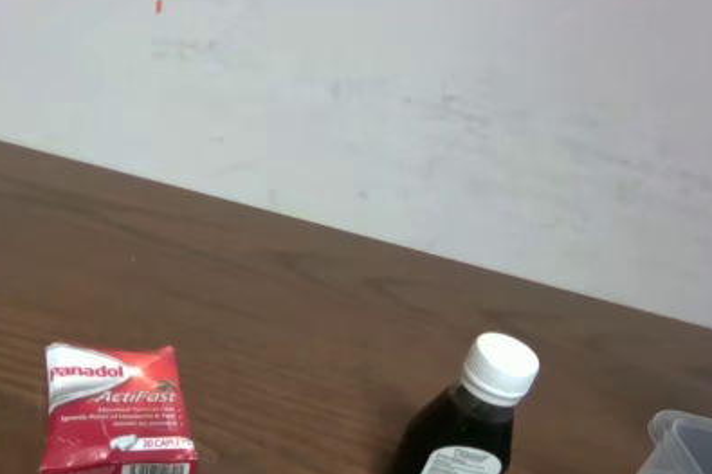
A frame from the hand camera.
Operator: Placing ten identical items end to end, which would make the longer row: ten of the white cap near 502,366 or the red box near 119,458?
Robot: the red box
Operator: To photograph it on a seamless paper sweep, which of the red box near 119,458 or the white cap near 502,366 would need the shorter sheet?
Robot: the white cap
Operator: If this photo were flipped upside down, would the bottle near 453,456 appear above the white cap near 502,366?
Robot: yes
